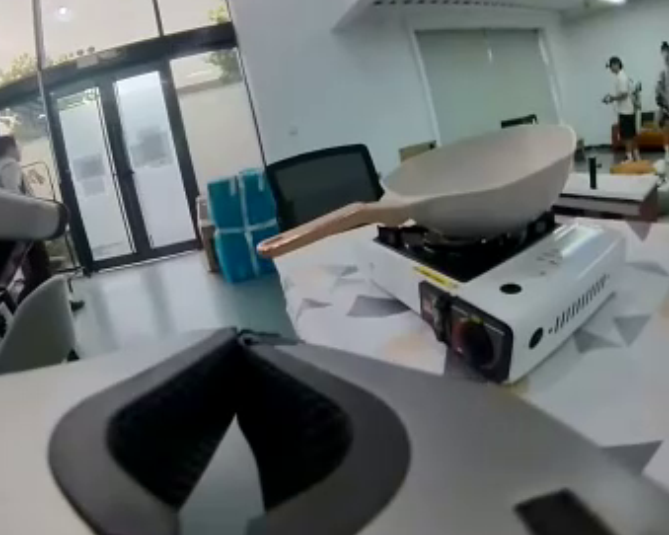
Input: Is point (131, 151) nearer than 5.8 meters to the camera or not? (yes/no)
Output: Yes.
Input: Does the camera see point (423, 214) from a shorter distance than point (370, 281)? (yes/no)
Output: Yes.
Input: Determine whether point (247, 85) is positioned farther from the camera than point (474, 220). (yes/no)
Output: Yes.
